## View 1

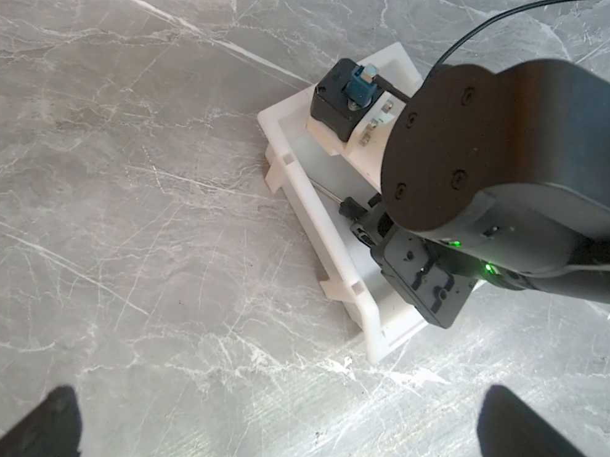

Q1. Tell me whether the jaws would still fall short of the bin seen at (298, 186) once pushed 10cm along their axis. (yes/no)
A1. Yes.

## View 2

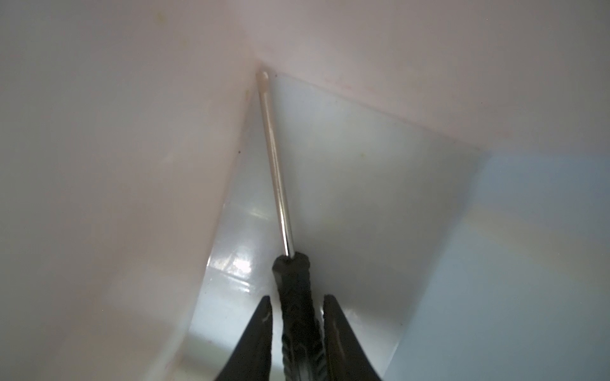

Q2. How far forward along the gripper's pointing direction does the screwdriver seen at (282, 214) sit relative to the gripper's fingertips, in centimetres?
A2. Approx. 1.8cm.

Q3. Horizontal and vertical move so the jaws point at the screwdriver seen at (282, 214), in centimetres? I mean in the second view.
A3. Left by 0.6cm; up by 3.3cm.

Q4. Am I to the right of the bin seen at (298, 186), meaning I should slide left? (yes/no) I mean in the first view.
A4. No.

